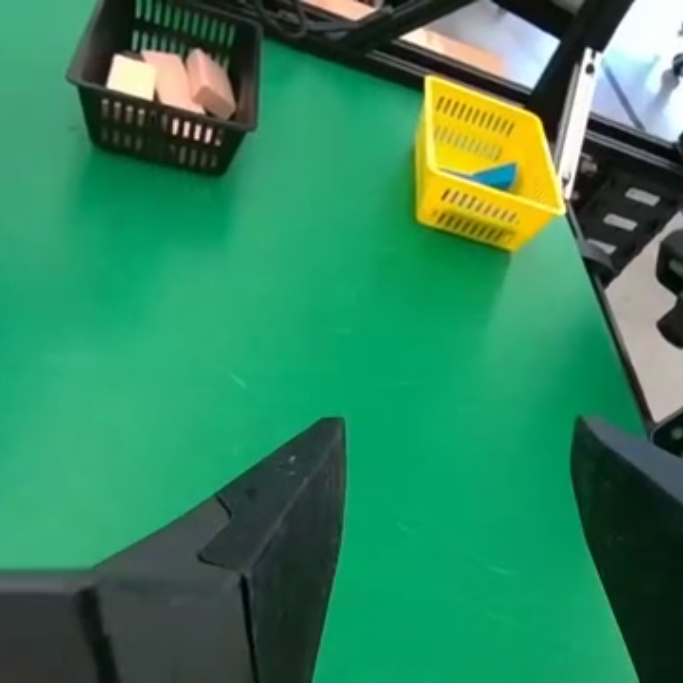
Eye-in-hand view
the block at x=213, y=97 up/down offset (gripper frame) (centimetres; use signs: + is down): -7.4
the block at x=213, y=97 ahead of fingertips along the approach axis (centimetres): 38.5
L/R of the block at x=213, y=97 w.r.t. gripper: left
